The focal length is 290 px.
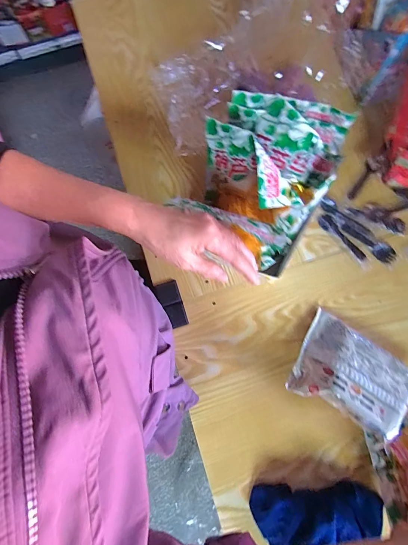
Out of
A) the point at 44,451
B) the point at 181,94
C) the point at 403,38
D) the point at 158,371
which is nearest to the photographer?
the point at 44,451

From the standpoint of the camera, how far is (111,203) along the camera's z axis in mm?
304

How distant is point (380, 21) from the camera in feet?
1.634

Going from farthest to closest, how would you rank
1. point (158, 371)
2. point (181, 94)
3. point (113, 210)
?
1. point (181, 94)
2. point (158, 371)
3. point (113, 210)

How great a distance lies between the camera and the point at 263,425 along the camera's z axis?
47.7cm

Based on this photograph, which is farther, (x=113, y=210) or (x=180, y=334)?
(x=180, y=334)

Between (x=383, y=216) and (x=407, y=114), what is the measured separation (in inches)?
6.63

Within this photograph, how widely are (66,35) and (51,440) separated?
195.6 cm

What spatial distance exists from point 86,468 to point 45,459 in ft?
0.102

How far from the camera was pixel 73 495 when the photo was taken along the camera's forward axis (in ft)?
0.465

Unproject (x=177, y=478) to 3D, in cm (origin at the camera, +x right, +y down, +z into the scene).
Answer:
(-11.0, 85.0, 119.6)

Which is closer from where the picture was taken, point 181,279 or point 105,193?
point 105,193

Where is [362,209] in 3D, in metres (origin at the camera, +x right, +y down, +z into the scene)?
(0.303, -0.119, 0.551)

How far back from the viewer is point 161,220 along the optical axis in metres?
0.310

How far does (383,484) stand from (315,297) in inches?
11.81

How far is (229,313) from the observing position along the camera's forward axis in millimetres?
516

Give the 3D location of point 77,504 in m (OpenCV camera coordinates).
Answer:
(-0.062, 0.114, 0.143)

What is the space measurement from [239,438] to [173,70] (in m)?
0.706

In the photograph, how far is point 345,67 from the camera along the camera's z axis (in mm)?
464

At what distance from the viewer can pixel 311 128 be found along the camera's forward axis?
37.5 centimetres

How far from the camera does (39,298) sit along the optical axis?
0.541ft

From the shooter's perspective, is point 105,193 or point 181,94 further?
point 181,94

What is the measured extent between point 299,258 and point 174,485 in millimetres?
1151
